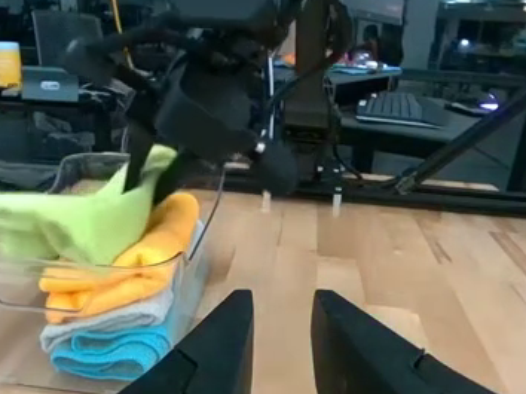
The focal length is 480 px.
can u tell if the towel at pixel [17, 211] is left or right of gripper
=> Left for the towel at pixel [17, 211].
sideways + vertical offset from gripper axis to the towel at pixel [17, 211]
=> You'd move 0.164m to the left and 0.045m down.
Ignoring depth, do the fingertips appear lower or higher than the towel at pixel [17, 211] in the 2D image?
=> The fingertips are lower in the 2D image.
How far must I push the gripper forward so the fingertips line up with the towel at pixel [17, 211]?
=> 0.214m along the approach axis.
